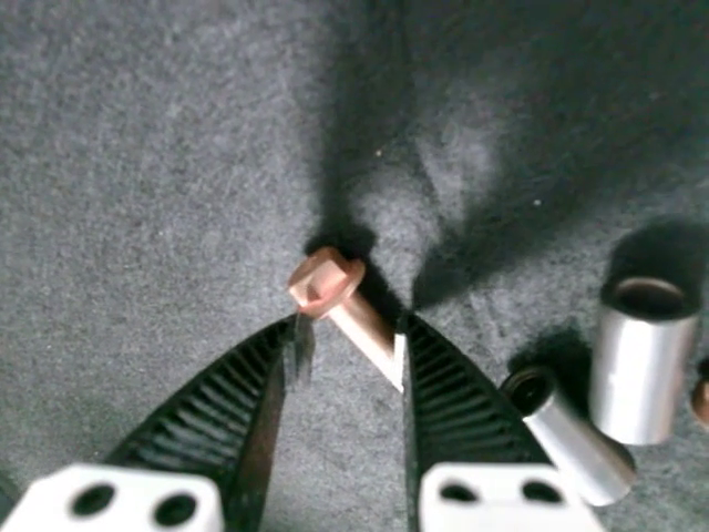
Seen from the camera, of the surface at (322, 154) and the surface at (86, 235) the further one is the surface at (86, 235).
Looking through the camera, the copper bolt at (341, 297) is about 125 mm away.
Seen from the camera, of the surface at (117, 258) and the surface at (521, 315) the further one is the surface at (117, 258).
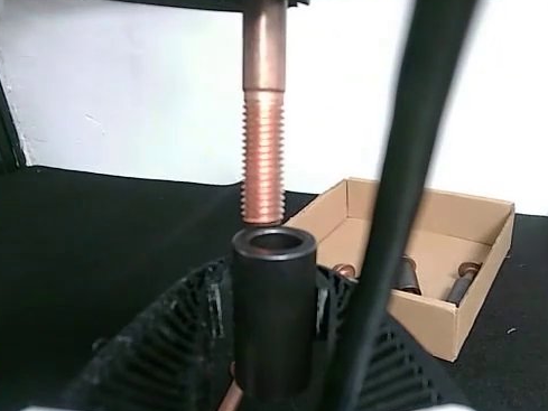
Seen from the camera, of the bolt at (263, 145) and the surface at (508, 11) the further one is the surface at (508, 11).
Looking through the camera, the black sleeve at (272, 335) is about 115 mm away.
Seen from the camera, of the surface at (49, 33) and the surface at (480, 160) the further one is the surface at (49, 33).
